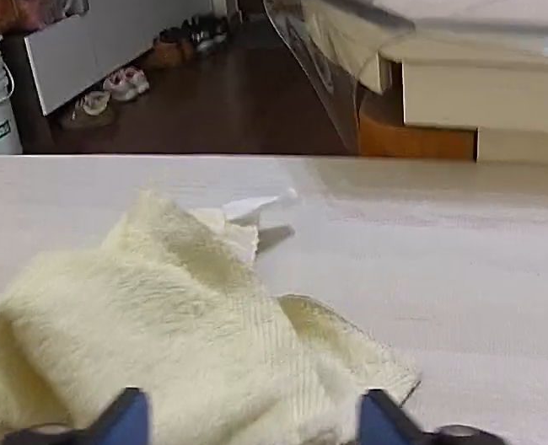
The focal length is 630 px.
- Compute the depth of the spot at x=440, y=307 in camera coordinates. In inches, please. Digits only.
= 10.7
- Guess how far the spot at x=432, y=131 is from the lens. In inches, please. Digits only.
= 15.4
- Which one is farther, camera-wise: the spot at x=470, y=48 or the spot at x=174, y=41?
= spot at x=174, y=41
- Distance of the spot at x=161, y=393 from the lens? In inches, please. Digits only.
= 7.4
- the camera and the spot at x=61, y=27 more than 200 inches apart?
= No.
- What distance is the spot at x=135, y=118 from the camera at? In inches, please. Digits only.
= 94.2
